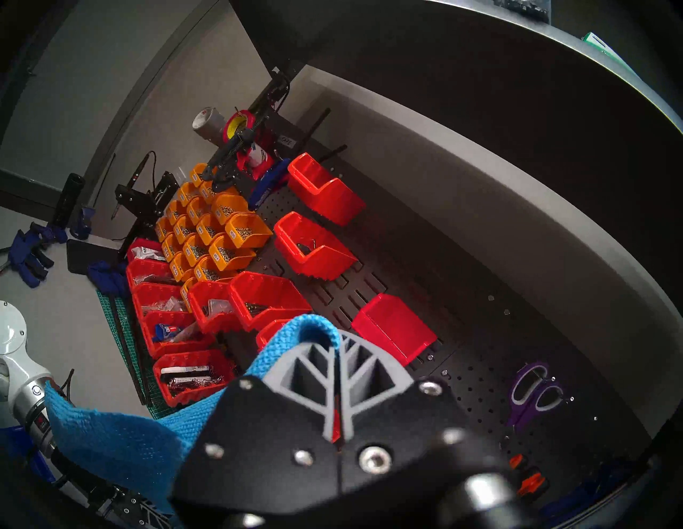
Estimate how far from the lens point [233, 361] is.
Estimated at 65.7 centimeters.
Estimate how far from the lens point [467, 148] is.
Estimated at 61.3 centimeters.
Estimate how far from the lens point [94, 373] is.
Estimated at 48.7 centimeters.
